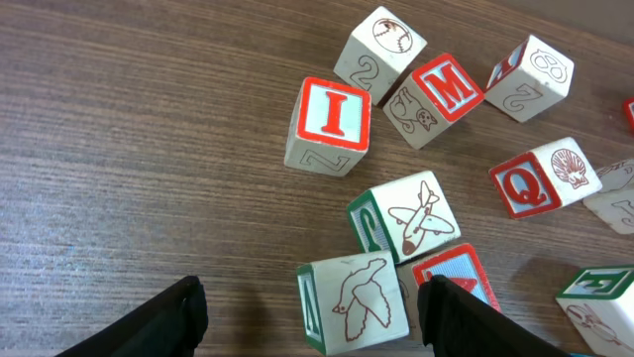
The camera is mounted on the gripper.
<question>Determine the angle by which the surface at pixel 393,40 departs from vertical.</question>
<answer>Around 89 deg</answer>
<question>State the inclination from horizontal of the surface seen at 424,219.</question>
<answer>Around 1 deg</answer>
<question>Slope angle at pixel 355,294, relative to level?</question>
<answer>Around 2 deg</answer>
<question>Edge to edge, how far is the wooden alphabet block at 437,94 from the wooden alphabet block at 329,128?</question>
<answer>Around 2.4 centimetres</answer>
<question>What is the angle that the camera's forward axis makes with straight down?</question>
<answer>Around 24 deg</answer>
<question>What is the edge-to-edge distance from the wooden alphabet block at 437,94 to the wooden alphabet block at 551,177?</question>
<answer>Around 3.3 centimetres</answer>
